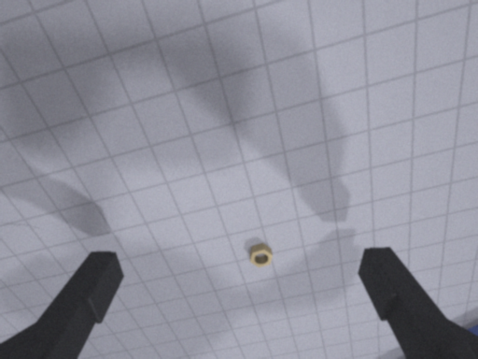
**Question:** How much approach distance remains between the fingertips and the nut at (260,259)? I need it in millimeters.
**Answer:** That'd be 15 mm.

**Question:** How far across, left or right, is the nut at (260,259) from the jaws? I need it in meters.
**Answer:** 0.010 m right to line up with the nut at (260,259).

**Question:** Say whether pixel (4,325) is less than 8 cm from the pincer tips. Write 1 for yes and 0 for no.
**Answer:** 0

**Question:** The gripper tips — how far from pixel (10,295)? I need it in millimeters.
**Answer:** That's about 124 mm.

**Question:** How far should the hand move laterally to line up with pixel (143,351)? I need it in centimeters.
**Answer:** Maybe 5.8 cm left.

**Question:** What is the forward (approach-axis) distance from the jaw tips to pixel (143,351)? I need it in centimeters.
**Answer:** Roughly 1.1 cm ahead of the tips.

